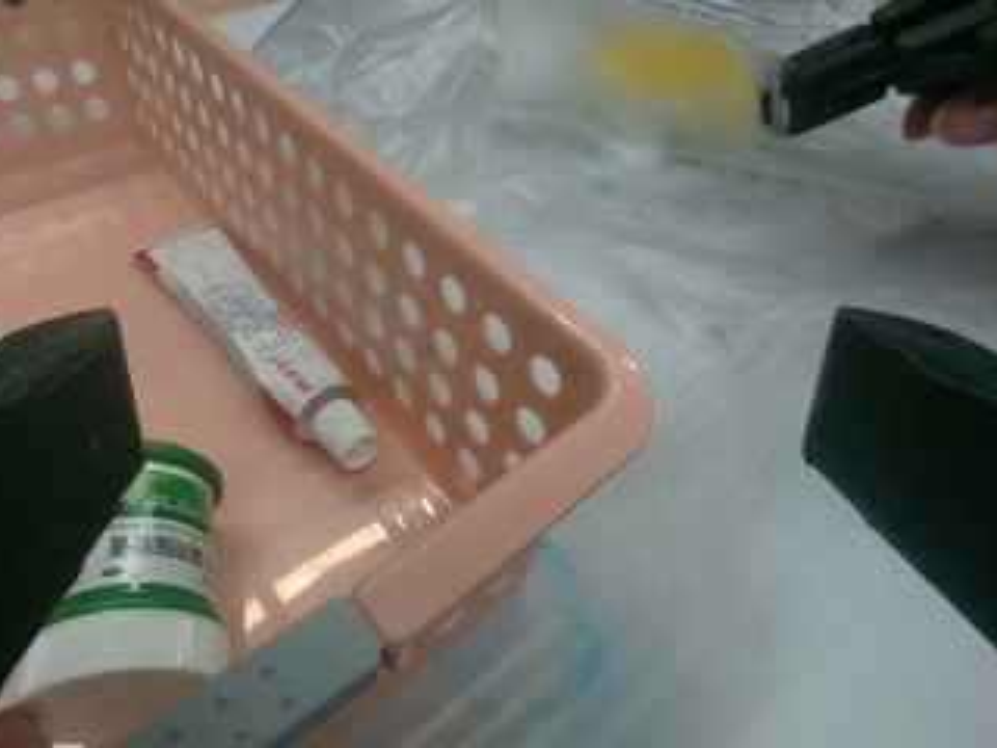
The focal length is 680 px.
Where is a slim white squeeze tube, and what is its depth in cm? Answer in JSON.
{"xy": [194, 260], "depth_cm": 24.1}
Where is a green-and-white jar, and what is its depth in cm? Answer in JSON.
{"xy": [129, 646], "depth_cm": 12.8}
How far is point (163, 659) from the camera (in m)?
0.129
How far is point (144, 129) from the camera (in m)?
0.292
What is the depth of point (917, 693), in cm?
16.7
